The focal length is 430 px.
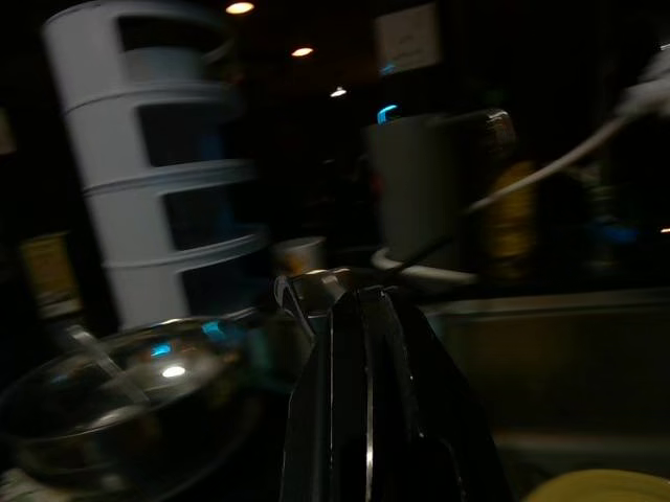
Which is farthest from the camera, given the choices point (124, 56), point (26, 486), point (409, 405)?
point (124, 56)

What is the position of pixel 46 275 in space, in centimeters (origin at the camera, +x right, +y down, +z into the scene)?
(-54.3, 6.3, 79.5)

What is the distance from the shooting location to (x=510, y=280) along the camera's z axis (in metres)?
0.609

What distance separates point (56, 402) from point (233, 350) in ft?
0.436

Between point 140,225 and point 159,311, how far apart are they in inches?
4.51

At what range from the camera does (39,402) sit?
30.5 cm

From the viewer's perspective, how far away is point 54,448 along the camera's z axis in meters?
0.241

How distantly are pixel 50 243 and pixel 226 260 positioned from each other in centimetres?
43.9

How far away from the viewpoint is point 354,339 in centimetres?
7.7

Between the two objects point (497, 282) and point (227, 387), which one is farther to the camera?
point (497, 282)

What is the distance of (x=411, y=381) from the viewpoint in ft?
0.220

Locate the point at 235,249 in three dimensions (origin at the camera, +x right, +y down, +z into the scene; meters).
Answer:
(-0.139, 0.009, 0.588)

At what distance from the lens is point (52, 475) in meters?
0.254

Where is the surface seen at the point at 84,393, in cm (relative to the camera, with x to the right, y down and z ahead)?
(-19.4, 11.7, 32.5)

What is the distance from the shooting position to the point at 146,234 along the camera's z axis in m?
0.543

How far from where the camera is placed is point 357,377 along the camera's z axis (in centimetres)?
7.0

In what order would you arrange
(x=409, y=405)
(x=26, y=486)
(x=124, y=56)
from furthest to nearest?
(x=124, y=56) > (x=26, y=486) > (x=409, y=405)

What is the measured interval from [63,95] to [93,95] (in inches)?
2.25

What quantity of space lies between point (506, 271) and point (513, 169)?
0.148 meters

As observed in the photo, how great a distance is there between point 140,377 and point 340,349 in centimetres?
32.1

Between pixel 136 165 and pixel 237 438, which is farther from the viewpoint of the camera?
pixel 136 165

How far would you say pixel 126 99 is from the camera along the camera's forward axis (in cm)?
52.4

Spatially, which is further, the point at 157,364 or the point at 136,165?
the point at 136,165
